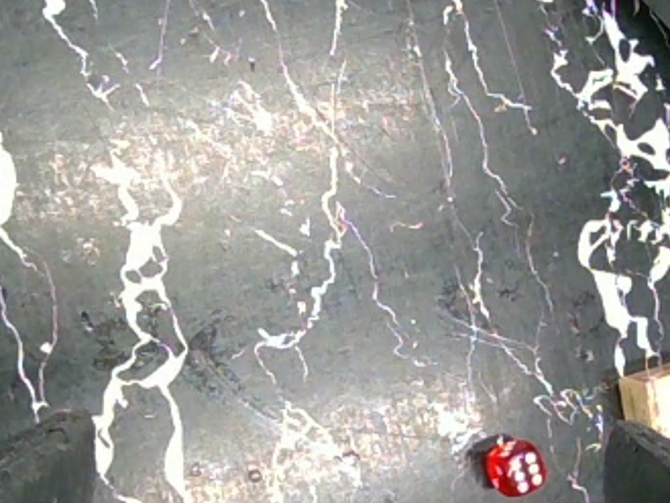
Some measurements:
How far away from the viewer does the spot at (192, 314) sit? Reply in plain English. In this image, the depth of the spot at (192, 314) is roughly 31.8 centimeters.
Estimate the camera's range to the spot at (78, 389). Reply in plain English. From where the picture was taken, the spot at (78, 389) is about 30.4 centimeters away.
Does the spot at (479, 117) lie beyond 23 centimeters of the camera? Yes.
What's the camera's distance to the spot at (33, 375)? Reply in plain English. The spot at (33, 375) is at a depth of 30.0 centimeters.
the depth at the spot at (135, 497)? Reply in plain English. Seen from the camera, the spot at (135, 497) lies at a depth of 30.8 centimeters.
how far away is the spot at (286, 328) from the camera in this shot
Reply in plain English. The spot at (286, 328) is at a depth of 32.9 centimeters.
